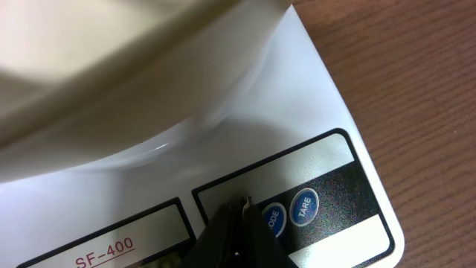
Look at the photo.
Prompt: Which way must the scale at (120, 217) move to be centred horizontally in the photo, right or left?
Response: right

Prompt: When the scale at (120, 217) is moved to the blue TARE button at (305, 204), does it go right or left in the photo?
Response: right

Prompt: With an aperture of 0.9 inches, is the gripper wide enough for the blue TARE button?
Response: Yep.

